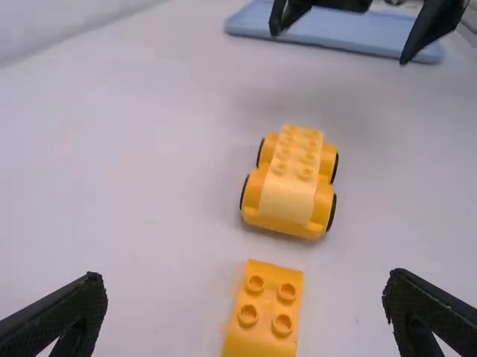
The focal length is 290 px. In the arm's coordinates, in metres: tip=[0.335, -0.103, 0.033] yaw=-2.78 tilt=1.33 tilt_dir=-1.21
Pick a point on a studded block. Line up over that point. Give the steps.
Studded block: pixel (264, 313)
Where the gripper would land: (247, 346)
Error right in the image ≈ 0.008 m
Error up in the image ≈ 0.014 m
Image right, in the arm's axes = (cos(yaw), sin(yaw)) = (cos(-2.78), sin(-2.78)) = (-0.935, -0.354)
Image up, in the arm's axes = (-sin(yaw), cos(yaw)) = (0.354, -0.935)
Move = error right × image right + error up × image up = 0.008 × (-0.935, -0.354) + 0.014 × (0.354, -0.935) = (-0.003, -0.016) m
Goal = tip + move = (0.335, -0.103) + (-0.003, -0.016) = (0.332, -0.119) m
Length of the move = √((-0.003)² + (-0.016)²) = 0.016 m
Lined up before moving (within 0.02 m)? 0.016 < 0.02, so yes
